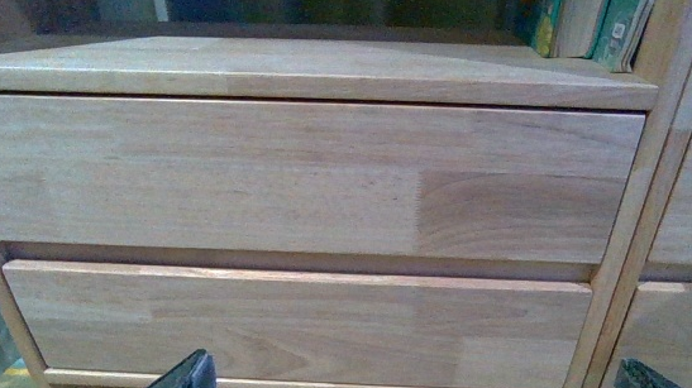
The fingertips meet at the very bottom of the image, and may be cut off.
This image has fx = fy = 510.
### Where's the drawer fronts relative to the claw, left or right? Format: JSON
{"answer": "left"}

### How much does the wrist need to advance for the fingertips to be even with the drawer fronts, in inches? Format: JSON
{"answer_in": 12.2}

